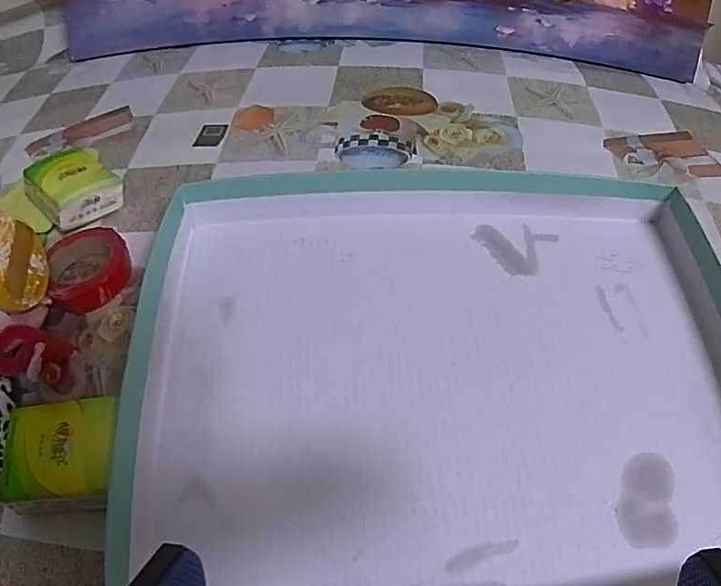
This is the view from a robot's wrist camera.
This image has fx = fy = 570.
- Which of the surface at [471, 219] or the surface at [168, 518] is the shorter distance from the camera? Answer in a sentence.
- The nearer one is the surface at [168, 518].
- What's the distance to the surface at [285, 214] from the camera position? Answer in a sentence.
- The depth is 12.5 inches.
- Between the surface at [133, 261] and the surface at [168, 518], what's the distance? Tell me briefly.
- About 6.0 inches apart.
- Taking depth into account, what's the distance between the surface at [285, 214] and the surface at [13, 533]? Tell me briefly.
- Around 8.6 inches.
